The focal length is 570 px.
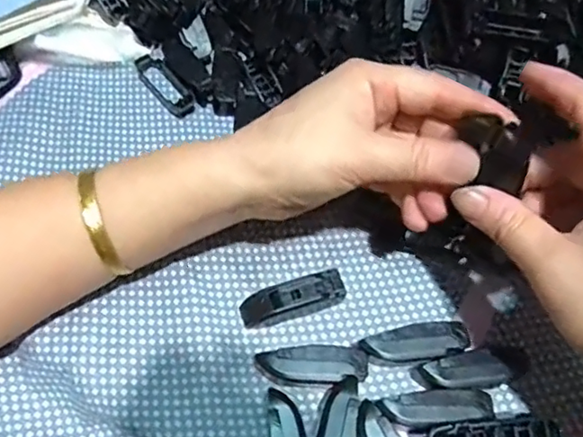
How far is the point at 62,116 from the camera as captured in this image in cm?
36.5

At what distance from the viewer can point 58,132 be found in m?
0.361

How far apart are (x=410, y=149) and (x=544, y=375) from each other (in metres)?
0.149

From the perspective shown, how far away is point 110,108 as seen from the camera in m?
0.371

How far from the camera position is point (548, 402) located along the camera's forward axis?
0.972 feet

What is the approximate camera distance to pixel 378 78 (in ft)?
0.842

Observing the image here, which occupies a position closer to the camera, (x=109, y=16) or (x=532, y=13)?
(x=532, y=13)

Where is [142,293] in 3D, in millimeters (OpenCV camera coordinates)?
(-81, 41, 310)

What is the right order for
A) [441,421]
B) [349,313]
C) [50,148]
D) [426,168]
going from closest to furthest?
[426,168] → [441,421] → [349,313] → [50,148]

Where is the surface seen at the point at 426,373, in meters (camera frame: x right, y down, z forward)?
(0.068, 0.078, 0.290)

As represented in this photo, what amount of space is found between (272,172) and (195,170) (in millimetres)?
36

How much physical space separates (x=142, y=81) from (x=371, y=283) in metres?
0.201

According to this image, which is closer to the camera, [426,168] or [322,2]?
[426,168]

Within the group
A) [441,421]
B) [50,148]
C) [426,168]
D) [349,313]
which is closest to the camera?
[426,168]

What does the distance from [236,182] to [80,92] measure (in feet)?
0.581

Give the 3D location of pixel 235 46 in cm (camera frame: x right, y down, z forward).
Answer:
(-3.8, -11.5, 38.0)

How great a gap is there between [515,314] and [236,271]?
0.155 metres

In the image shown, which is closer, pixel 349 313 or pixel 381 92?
pixel 381 92

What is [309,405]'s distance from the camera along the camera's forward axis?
11.31 inches

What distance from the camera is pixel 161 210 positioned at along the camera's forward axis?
0.258 metres

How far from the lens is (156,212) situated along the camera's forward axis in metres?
0.258

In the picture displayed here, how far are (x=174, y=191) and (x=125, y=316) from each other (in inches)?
3.50

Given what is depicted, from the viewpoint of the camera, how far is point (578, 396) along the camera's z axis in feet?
0.981
